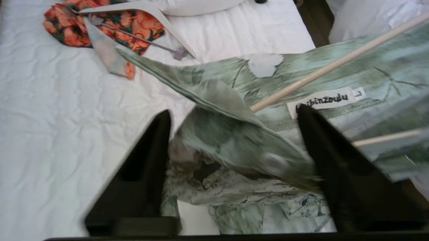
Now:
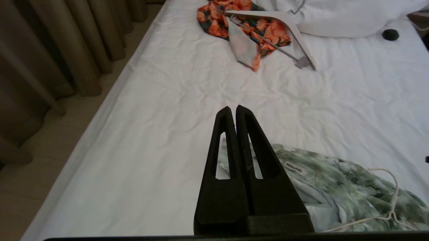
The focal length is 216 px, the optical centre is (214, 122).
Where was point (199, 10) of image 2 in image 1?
[46, 17]
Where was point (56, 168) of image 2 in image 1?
out of view
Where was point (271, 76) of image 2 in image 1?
[150, 79]
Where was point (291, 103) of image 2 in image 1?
[175, 105]
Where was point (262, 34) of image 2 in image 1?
[130, 31]
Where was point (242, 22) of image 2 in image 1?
[104, 20]
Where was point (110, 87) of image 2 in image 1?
out of view
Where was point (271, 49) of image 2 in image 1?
[144, 47]
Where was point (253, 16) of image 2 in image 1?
[114, 11]
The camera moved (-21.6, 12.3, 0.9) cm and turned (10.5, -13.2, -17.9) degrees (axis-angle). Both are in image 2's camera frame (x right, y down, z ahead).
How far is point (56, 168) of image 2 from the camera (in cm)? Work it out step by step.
Same point in image 1: out of view, so can't triangulate
Depth by eye ≈ 113.9 cm
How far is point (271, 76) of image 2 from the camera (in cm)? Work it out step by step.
Same point in image 1: (150, 79)
Lens distortion: small
Corrected for the turn = (150, 79) rotated by (-10.5, 13.2, 17.9) degrees = (211, 110)
Parallax in x = 211 - 271 = -60 px
Pixels from centre = 211 - 214 = -3 px
Depth = (focal length · move right - pixels from centre · move ahead) / parallax = (216 · (-21.6) - (-3) · 0.9) / (-60) = (-4665.6 - (-2.7)) / (-60) = -4662.9 / (-60) = 77.7 cm
